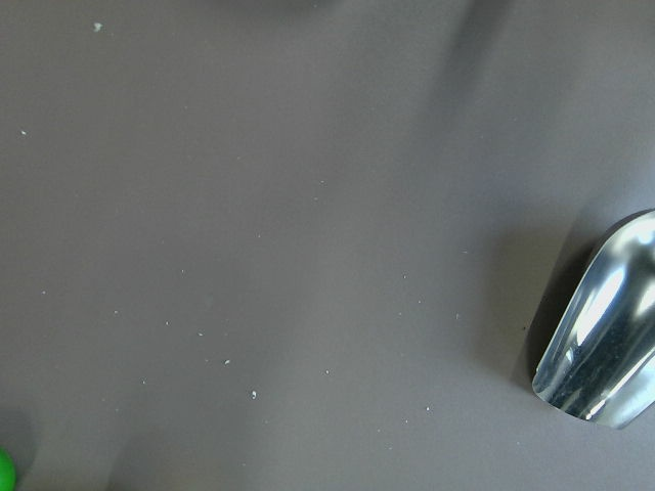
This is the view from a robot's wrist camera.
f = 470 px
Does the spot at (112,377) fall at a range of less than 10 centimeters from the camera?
No
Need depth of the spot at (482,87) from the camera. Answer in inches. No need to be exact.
12 inches
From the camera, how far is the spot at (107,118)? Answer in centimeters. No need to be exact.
30 centimeters
